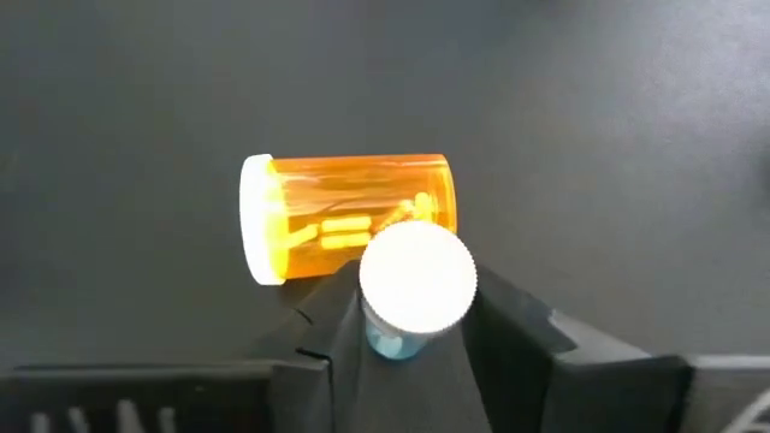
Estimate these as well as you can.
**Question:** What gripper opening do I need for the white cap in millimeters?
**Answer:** Best guess: 26 mm.

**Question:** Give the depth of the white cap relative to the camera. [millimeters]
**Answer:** Maybe 88 mm.

